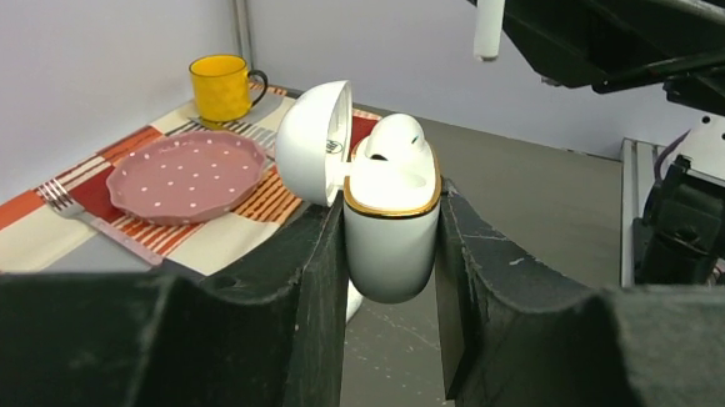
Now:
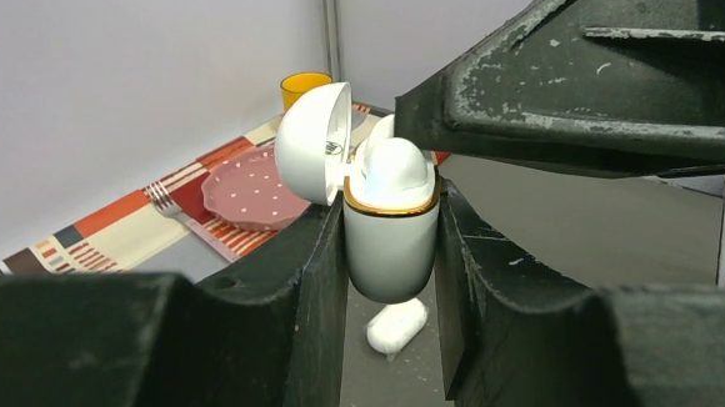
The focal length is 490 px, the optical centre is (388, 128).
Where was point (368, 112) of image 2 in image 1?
[284, 95]
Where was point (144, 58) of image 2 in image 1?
[26, 42]
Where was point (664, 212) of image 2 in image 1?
[573, 177]
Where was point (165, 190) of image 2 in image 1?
[63, 188]
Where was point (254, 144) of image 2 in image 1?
[163, 133]
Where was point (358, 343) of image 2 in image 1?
hidden
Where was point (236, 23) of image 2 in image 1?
[135, 2]
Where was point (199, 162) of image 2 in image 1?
[101, 156]
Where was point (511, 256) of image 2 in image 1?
on the gripper
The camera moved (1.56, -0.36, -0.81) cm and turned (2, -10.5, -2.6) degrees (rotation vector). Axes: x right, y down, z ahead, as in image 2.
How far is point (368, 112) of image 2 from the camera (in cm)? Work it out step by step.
Same point in image 1: (284, 95)
Lens distortion: small
Corrected for the turn = (284, 95) rotated by (-2, 10.5, 2.6) degrees = (377, 110)
Parallax in x = 377 - 368 = 9 px, too small to triangulate
Depth by eye ≈ 88.5 cm
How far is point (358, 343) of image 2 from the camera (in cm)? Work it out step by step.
Same point in image 1: hidden, so can't triangulate
Depth by eye ≈ 47.0 cm
